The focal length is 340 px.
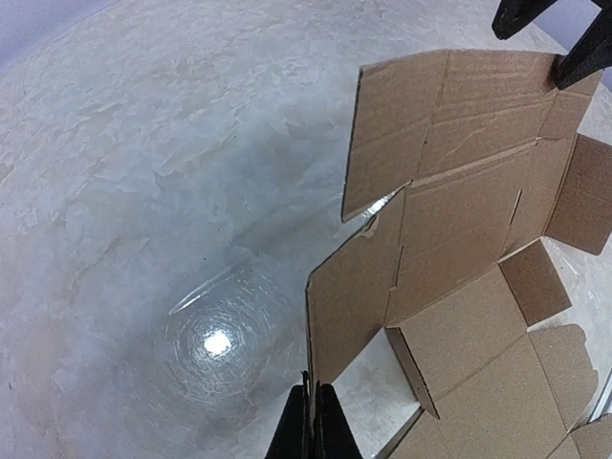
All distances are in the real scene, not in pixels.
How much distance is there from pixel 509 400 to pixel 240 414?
0.178m

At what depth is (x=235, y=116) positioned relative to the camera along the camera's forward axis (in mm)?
262

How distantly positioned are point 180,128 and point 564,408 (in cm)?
37.7

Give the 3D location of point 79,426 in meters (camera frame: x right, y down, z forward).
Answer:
(-0.147, 0.127, 0.157)

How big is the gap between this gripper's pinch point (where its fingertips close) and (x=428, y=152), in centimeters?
9.8

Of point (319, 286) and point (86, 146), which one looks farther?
point (86, 146)

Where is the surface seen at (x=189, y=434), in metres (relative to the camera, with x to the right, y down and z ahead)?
(-0.070, 0.121, 0.167)

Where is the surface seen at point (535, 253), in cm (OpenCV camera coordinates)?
(17.3, 1.8, 21.5)

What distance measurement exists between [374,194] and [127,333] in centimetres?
17.2

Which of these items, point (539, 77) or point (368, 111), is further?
point (539, 77)

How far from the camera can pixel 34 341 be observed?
17.4 centimetres

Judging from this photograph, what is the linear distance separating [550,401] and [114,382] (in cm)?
30.2

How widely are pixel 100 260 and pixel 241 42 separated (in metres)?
0.247

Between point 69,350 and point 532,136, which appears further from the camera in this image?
point 69,350

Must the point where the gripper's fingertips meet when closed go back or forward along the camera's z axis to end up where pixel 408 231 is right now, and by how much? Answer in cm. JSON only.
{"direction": "forward", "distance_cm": 5.8}

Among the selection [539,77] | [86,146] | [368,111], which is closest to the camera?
[368,111]

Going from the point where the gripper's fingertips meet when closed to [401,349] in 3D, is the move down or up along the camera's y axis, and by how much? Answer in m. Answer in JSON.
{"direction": "down", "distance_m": 0.023}

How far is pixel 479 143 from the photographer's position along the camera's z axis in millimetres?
136

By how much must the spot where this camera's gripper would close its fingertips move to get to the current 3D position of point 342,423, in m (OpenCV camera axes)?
(0.007, -0.005, -0.024)

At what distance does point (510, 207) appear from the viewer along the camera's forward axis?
0.605 feet

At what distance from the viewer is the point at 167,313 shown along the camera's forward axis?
19.6cm

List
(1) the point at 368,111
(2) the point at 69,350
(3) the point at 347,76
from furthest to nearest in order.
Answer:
(3) the point at 347,76, (2) the point at 69,350, (1) the point at 368,111

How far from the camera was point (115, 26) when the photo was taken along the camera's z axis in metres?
0.312

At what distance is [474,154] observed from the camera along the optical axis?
14.0 cm

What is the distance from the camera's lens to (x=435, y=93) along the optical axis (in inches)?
4.10

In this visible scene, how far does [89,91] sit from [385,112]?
30.9 centimetres

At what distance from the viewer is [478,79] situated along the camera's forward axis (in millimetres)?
109
